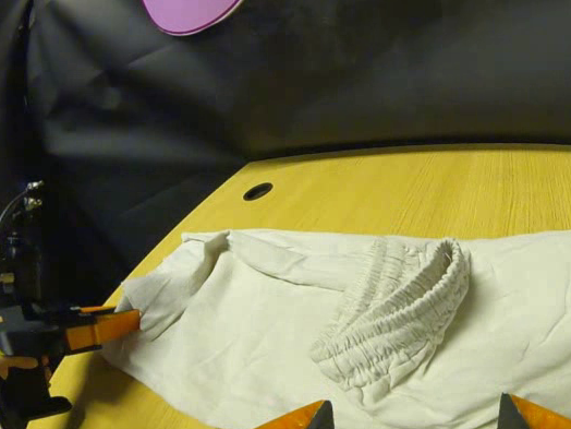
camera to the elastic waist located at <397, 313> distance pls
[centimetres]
About 19.2 centimetres from the camera.
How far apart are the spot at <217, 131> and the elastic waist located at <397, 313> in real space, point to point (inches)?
Estimated: 23.3 inches.
